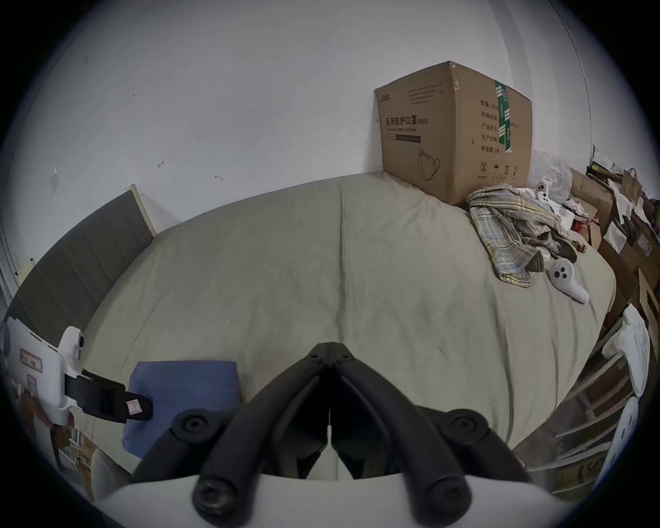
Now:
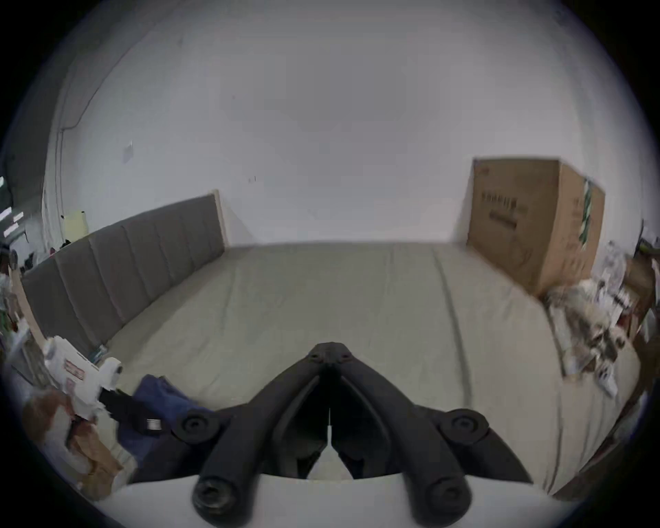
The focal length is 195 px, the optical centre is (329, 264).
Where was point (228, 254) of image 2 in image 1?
[155, 241]
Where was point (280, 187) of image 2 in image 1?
[186, 163]
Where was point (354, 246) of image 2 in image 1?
[263, 197]
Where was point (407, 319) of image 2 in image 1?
[291, 245]
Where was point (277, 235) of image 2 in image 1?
[194, 208]
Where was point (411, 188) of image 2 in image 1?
[310, 129]
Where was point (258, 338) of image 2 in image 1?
[165, 297]
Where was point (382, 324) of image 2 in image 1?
[265, 255]
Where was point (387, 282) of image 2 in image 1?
[282, 219]
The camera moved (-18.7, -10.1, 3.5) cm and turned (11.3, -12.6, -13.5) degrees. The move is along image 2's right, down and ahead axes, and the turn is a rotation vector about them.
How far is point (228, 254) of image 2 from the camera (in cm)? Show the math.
Match in image 1: (155, 241)
Lens distortion: too large to triangulate
Depth by eye: about 101.8 cm
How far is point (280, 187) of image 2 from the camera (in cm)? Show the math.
Match in image 1: (186, 163)
Lens distortion: too large to triangulate
Depth by eye: about 99.8 cm
